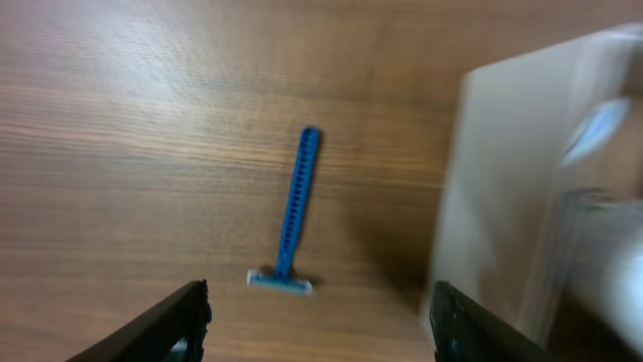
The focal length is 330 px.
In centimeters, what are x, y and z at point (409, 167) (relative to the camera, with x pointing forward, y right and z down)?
(22.4, 5.9, -1.0)

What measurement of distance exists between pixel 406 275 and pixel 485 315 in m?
0.174

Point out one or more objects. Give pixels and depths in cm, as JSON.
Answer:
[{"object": "razor", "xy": [293, 216], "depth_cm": 22.6}]

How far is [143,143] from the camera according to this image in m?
0.216

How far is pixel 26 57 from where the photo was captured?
20.4cm

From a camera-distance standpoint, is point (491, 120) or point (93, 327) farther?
point (93, 327)

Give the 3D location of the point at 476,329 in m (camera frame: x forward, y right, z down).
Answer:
(0.068, 0.032, 0.031)

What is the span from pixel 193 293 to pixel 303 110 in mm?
152

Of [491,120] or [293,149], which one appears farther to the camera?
[293,149]

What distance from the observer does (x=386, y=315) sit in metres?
0.245

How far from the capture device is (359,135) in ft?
0.717

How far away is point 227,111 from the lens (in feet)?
0.700

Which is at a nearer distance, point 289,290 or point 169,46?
point 169,46

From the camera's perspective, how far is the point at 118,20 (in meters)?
0.201

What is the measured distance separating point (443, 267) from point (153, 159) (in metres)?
0.213

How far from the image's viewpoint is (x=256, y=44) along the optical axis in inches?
8.11

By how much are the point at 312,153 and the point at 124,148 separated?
12.6 centimetres

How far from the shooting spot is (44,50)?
203 millimetres
